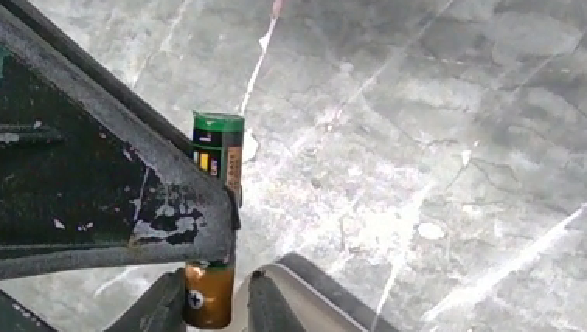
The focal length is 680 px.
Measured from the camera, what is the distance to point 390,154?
0.795 ft

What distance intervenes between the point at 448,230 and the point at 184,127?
0.112 metres

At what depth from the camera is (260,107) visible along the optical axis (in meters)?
0.261

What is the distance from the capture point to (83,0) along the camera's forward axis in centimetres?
28.8

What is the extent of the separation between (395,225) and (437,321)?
1.48 inches

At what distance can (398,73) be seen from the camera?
23.8 centimetres

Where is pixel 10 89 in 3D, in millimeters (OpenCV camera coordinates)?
(-48, -13, 112)

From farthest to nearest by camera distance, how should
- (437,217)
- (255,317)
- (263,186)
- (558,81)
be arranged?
1. (263,186)
2. (437,217)
3. (558,81)
4. (255,317)

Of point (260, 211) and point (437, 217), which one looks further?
point (260, 211)

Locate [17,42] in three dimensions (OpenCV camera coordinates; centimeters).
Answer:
(-4.5, -2.0, 10.8)

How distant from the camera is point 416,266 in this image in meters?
0.244

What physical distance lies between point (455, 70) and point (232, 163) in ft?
0.413

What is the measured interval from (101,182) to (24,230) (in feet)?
0.054

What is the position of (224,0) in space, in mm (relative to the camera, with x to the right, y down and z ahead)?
(-27, -63, 261)

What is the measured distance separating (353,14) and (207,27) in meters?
0.060

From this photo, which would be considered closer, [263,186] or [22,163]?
[22,163]

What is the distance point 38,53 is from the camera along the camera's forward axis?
0.109m

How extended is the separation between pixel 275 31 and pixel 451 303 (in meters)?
0.117

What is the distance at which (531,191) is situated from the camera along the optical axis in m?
0.225

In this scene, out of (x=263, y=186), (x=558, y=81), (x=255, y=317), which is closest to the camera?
(x=255, y=317)

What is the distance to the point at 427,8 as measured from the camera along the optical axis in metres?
0.231

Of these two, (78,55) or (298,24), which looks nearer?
(78,55)

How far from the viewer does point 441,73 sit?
232 millimetres
